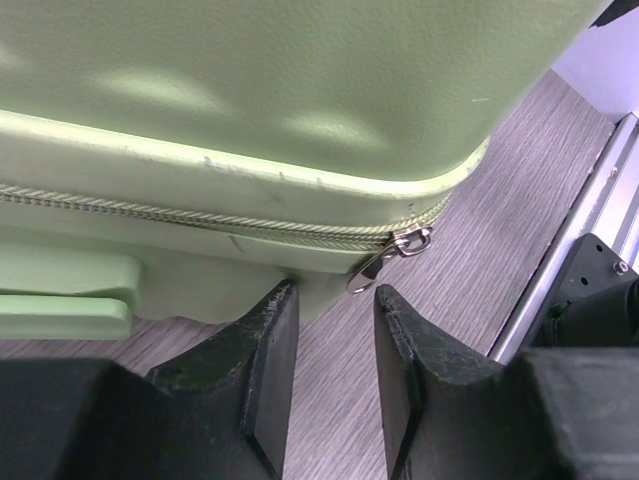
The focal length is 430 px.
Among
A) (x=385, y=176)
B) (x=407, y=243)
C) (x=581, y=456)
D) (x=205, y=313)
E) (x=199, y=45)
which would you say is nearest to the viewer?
(x=581, y=456)

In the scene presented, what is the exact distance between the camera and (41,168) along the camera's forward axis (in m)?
0.08

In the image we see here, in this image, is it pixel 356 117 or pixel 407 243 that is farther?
pixel 407 243

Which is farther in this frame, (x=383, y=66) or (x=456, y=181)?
(x=456, y=181)

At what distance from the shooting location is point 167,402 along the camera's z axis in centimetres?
4.4

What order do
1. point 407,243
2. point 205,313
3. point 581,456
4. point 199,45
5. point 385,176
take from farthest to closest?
point 205,313
point 407,243
point 385,176
point 199,45
point 581,456

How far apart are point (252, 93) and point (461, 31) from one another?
3.4cm

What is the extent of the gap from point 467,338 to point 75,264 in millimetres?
219

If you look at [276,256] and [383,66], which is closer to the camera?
[383,66]

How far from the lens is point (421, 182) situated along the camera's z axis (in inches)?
3.68

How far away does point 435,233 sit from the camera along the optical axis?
11.30 inches

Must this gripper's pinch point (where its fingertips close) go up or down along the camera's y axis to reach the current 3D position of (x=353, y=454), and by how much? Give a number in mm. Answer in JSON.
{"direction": "down", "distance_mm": 87}

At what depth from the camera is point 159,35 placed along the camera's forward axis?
0.06 m

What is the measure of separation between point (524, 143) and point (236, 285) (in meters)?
0.31

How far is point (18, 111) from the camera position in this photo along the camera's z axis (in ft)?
0.24

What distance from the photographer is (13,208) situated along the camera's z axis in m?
0.09

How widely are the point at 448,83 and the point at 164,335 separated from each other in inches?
7.13

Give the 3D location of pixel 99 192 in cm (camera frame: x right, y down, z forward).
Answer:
(-4.4, -0.9, 8.8)

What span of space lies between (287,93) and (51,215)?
60 millimetres

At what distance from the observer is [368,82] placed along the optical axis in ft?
0.23

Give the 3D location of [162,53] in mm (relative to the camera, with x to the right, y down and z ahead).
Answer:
(-24, -28, 66)

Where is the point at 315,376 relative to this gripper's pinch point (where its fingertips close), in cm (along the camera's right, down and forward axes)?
(-0.8, 5.1, 7.2)

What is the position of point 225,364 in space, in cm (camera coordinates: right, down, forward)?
(-1.7, 2.3, 8.0)

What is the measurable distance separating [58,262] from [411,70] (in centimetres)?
9.9

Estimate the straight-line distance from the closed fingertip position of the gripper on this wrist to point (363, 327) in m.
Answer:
0.10

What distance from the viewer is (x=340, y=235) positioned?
0.344ft

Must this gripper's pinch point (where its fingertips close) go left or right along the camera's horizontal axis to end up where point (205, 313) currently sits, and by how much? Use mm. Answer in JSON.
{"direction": "left", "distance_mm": 52}
